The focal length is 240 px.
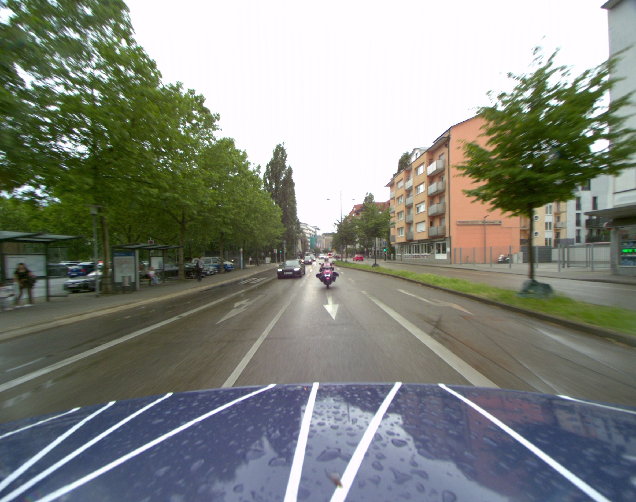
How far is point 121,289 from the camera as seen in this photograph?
13710 millimetres

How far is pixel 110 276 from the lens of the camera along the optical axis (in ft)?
44.6

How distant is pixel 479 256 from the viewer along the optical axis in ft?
104

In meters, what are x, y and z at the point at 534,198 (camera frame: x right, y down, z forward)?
(5.62, -1.35, 6.42)

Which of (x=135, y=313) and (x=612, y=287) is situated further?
(x=612, y=287)

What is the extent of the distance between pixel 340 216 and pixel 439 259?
51.7 ft

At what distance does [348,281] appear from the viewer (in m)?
15.3

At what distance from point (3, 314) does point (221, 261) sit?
66.3 feet

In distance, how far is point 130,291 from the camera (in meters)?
13.7

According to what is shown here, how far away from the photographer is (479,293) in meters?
8.73

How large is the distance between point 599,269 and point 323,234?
156 ft

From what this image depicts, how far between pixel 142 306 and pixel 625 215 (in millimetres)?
25201

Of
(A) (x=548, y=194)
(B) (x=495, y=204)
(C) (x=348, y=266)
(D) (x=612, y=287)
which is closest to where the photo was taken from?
(A) (x=548, y=194)

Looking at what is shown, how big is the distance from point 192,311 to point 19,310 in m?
6.90

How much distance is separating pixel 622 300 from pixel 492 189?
611 centimetres

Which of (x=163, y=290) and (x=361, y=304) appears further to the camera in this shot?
(x=163, y=290)

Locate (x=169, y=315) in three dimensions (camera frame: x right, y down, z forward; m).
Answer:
(-4.84, 2.11, 7.84)

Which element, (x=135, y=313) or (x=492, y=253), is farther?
(x=492, y=253)

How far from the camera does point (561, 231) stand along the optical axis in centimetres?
4293

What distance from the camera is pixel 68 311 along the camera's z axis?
844 centimetres

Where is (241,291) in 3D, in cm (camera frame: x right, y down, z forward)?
(-431, 226, 1357)

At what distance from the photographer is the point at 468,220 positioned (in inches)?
1236

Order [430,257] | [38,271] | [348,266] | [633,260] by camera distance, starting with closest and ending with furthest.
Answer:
[38,271], [633,260], [348,266], [430,257]
